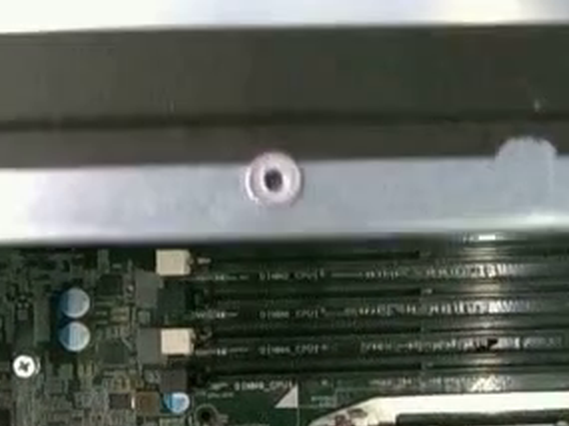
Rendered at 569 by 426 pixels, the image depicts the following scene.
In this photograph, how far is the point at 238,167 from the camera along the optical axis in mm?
71

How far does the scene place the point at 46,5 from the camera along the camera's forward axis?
23.7 centimetres

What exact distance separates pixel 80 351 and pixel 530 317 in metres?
0.125

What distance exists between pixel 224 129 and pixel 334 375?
160 millimetres

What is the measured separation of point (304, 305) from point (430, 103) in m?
0.152

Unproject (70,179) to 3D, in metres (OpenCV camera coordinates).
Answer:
(-0.019, -0.003, 0.069)

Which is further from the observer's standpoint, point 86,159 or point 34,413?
point 34,413

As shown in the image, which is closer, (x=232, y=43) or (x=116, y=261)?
(x=232, y=43)

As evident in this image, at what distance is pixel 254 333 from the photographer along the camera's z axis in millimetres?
218

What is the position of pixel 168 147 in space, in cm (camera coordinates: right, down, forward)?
(-1.0, -0.6, 7.0)

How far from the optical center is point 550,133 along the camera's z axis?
0.248 feet

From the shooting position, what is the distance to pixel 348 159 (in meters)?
0.073

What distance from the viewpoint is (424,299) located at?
22.6 centimetres

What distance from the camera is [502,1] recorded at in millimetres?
260

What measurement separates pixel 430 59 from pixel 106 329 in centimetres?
16.0

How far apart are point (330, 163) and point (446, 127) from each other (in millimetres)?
11

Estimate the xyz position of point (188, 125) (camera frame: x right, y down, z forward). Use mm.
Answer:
(-9, -8, 70)

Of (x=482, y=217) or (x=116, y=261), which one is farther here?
(x=116, y=261)

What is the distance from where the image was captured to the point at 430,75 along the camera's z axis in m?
0.073

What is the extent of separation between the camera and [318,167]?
72 millimetres

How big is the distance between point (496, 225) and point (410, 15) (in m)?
0.193
